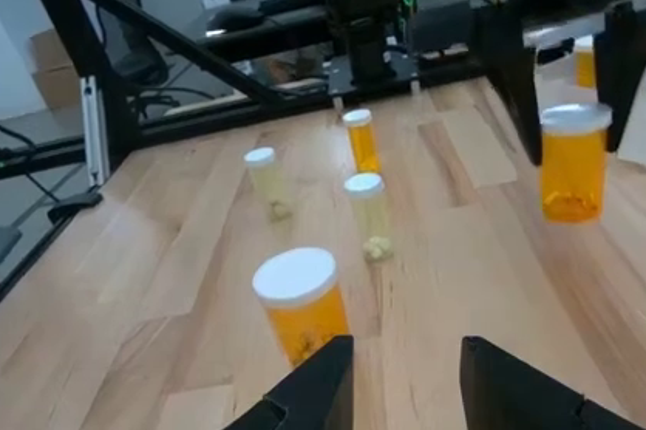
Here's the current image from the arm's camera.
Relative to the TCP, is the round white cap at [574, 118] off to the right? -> yes
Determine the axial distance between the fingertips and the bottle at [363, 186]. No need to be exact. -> It's 24 centimeters.
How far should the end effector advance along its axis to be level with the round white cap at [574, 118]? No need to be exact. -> 21 centimeters or so.
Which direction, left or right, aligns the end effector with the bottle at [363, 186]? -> I'm going with left.
